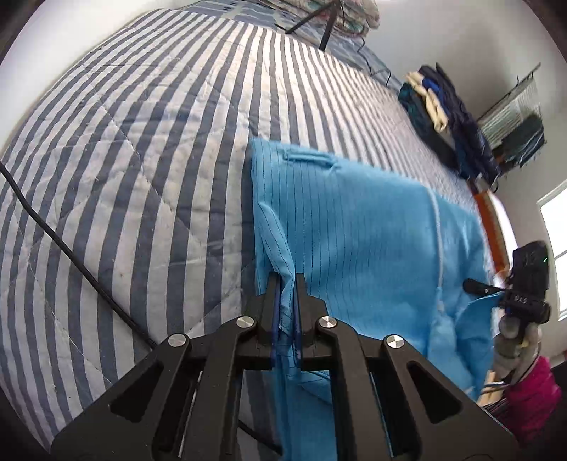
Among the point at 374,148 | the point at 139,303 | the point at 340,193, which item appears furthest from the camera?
the point at 374,148

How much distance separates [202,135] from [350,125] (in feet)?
0.692

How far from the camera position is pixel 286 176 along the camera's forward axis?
0.456 ft

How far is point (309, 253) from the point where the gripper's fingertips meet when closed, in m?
0.023

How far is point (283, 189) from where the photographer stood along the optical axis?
5.35 inches

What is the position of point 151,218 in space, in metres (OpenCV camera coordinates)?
(-0.080, -0.003, 0.115)

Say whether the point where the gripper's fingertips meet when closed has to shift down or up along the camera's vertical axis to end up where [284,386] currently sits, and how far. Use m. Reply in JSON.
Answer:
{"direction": "down", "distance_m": 0.060}

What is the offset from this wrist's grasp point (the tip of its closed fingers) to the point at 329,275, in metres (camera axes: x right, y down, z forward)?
(0.029, -0.002, 0.004)

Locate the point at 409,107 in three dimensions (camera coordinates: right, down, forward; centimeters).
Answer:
(34.3, -31.4, 46.2)

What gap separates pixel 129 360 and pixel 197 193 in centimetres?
11.2

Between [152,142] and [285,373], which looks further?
[152,142]

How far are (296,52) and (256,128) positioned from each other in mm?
296

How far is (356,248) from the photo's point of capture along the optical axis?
0.143m

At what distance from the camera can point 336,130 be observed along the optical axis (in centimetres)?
25.1

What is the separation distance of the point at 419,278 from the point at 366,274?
0.202ft

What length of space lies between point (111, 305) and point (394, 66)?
207.9 centimetres

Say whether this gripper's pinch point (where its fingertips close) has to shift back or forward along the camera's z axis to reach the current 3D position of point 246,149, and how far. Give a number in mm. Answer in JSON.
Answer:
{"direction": "forward", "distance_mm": 40}

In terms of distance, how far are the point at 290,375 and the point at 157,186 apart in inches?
5.55

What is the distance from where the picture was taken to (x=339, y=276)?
0.138 m

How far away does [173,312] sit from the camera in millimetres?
101

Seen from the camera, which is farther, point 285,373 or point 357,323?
point 357,323

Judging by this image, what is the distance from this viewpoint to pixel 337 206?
143 mm

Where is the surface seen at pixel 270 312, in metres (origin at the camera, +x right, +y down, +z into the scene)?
(-0.005, 0.035, 0.081)

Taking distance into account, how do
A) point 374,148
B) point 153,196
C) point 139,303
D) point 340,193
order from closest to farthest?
1. point 139,303
2. point 153,196
3. point 340,193
4. point 374,148

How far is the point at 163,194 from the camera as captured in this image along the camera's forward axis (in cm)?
12.4

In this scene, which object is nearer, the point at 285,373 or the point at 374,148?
the point at 285,373

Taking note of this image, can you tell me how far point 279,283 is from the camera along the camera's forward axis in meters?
0.106
